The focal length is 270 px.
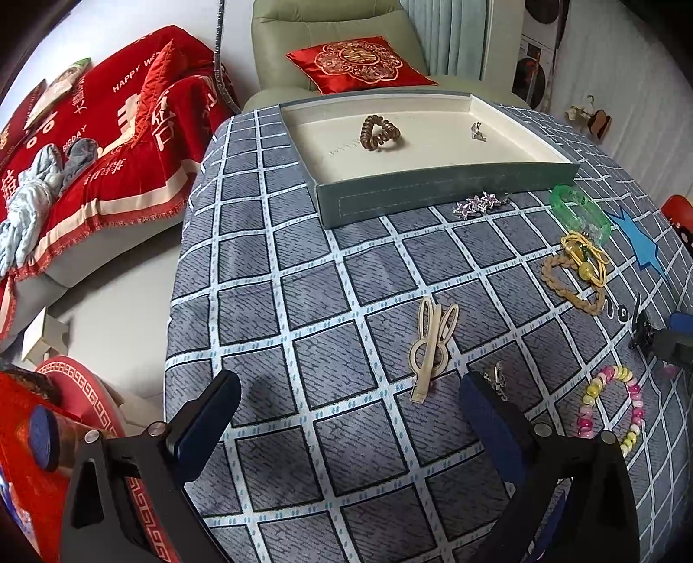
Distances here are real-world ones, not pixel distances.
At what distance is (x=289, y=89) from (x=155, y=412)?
945 mm

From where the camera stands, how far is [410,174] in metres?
0.152

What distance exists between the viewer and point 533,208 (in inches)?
7.24

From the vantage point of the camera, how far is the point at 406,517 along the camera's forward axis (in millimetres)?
84

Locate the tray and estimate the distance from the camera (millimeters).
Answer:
[433, 195], 173 millimeters

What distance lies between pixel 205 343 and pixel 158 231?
952 mm

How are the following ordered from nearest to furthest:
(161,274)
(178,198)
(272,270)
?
(272,270), (178,198), (161,274)

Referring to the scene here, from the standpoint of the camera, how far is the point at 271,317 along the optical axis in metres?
0.139

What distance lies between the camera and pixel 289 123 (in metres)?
0.268

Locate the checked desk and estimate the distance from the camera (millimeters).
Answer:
(269,303), 144 millimeters

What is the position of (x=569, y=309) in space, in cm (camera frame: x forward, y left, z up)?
(13.1, -14.3, -0.9)

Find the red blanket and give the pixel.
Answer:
(106, 140)

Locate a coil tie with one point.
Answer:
(379, 132)

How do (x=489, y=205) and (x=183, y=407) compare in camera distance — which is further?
(x=489, y=205)

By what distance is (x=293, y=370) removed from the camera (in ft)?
0.408

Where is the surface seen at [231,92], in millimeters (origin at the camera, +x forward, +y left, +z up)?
(961, 594, 1027)

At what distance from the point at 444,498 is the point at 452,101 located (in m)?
0.442

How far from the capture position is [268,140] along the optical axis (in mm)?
255

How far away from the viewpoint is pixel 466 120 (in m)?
0.287

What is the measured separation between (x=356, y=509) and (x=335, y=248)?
142mm

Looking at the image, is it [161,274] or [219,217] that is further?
[161,274]
